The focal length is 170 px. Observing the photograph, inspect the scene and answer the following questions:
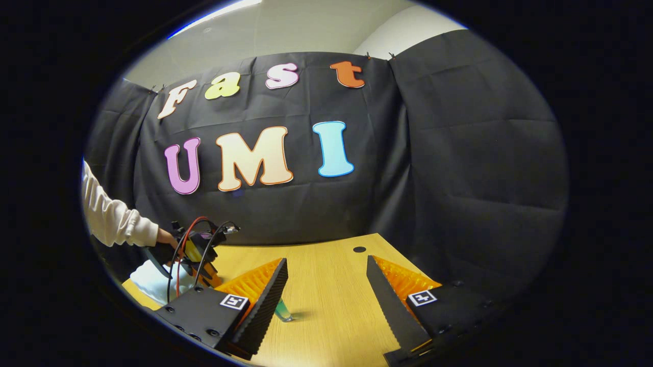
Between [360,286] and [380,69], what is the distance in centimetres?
133.5

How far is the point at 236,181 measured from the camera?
67.7cm

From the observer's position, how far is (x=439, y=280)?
629 mm

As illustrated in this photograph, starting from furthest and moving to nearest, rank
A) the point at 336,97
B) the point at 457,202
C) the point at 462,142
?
the point at 336,97 > the point at 457,202 > the point at 462,142

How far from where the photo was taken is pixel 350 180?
2.541 ft

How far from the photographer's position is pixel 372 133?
785 mm

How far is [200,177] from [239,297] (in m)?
0.820

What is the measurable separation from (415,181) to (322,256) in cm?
65.8

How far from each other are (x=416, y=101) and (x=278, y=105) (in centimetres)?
76.5

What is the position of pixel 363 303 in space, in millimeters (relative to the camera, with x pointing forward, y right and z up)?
(334, 101, -358)

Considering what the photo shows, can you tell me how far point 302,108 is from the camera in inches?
29.54

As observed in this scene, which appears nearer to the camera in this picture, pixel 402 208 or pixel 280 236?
pixel 280 236

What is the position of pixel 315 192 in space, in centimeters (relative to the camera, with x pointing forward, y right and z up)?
(74.8, -5.5, -2.0)

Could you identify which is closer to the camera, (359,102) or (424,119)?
(424,119)

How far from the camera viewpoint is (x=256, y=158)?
70.0 centimetres

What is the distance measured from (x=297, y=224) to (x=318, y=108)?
67.3 centimetres

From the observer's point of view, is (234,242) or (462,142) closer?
(462,142)

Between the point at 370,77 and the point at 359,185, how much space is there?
803mm

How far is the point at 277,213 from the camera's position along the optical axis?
0.724m

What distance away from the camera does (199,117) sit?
2.003 feet

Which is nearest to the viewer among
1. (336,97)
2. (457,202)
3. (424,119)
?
(457,202)

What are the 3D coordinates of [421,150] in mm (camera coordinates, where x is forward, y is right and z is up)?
(750, 504, 232)

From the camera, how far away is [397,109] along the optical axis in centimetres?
80.7
